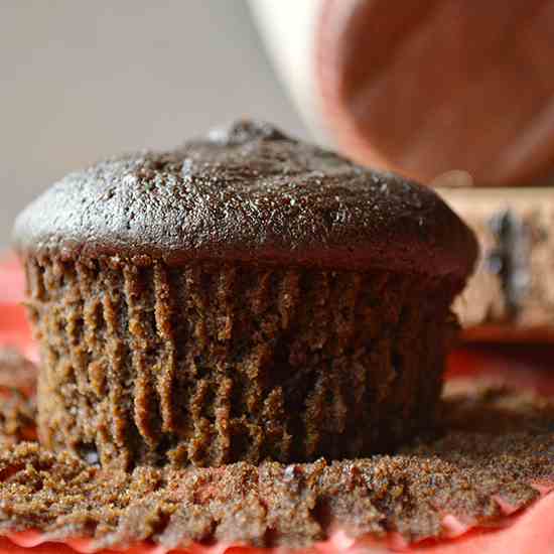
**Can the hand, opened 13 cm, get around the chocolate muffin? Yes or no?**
Yes.

